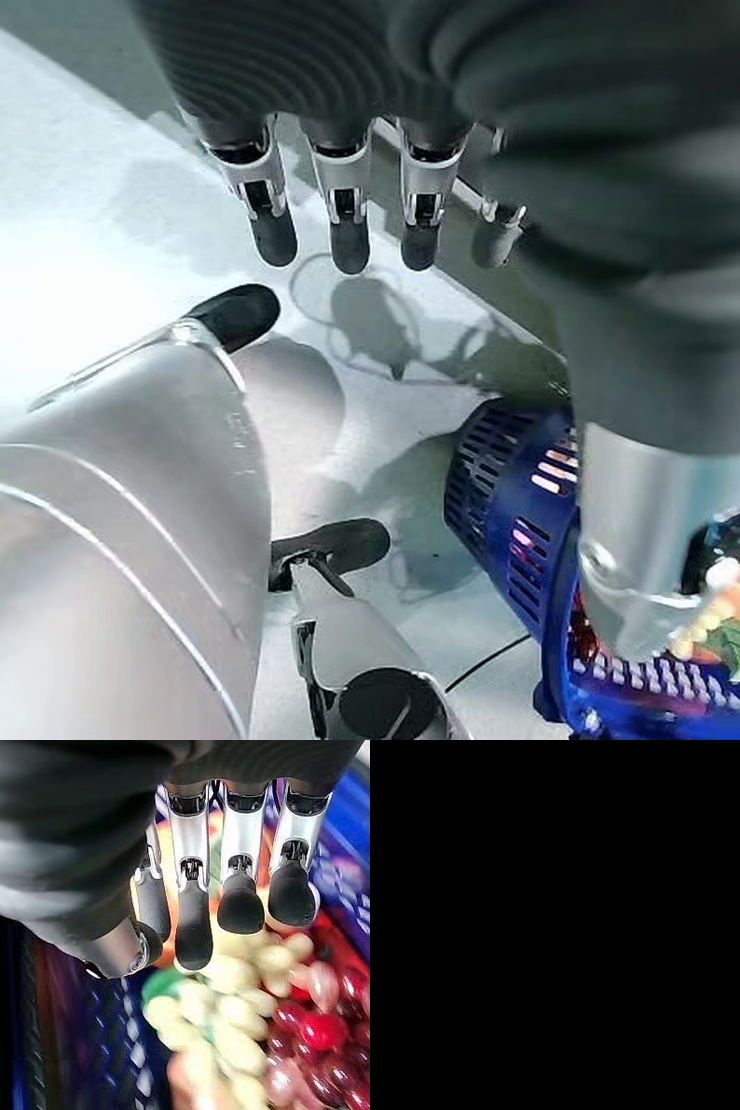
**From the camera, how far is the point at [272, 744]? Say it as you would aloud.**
seven centimetres

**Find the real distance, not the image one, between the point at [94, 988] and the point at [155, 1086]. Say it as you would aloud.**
eleven centimetres

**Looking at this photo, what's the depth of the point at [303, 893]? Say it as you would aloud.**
eleven centimetres

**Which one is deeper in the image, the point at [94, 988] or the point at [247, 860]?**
the point at [94, 988]

